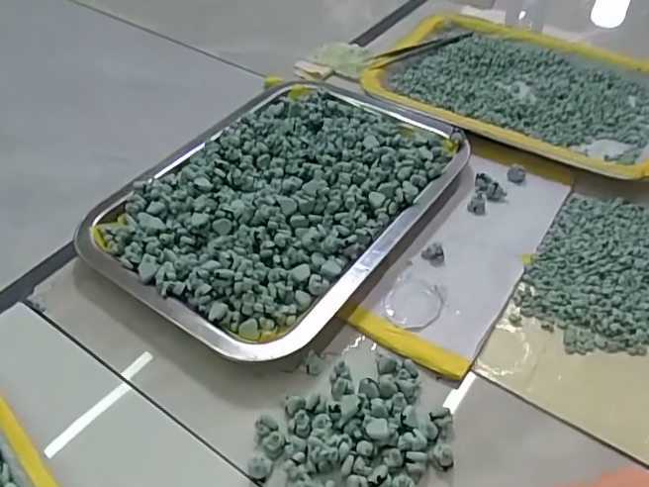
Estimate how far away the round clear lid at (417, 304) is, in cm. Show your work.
Endpoints: (383, 304), (444, 304)
Physical span: about 3.9 cm
Span in pixels = 444 - 383 = 61 px
Focal length: about 560 px
Distance from the camera = focal length * physical span / span in pixels = 560 * 3.9 / 61 = 35.8 cm
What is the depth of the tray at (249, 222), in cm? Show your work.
Endpoints: (375, 98), (174, 324)
Physical span: about 22.0 cm
Span in pixels = sqrt((375 - 174)^2 + (324 - 98)^2) = 302 px
Distance from the camera = focal length * physical span / span in pixels = 560 * 22.0 / 302 = 40.8 cm
